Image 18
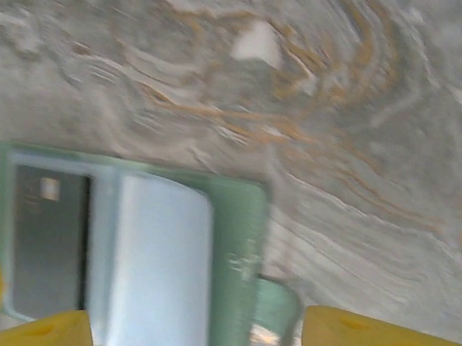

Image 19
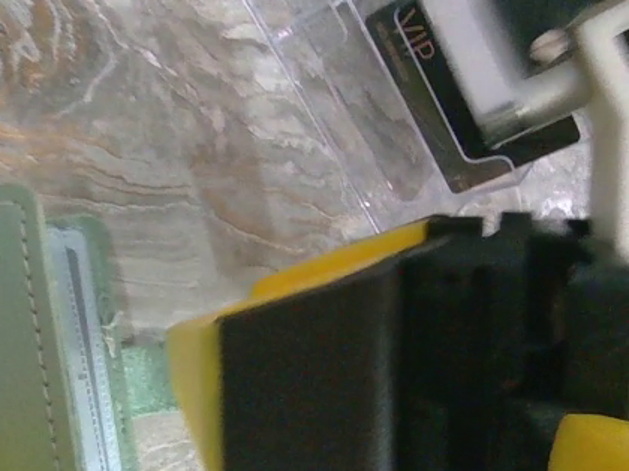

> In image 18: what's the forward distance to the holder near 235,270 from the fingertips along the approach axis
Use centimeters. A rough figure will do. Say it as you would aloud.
Seven centimetres
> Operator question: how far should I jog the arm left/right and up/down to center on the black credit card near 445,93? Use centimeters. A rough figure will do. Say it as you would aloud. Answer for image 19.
Eight centimetres right, then two centimetres up
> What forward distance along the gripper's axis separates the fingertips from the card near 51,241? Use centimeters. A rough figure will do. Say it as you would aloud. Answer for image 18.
Ten centimetres
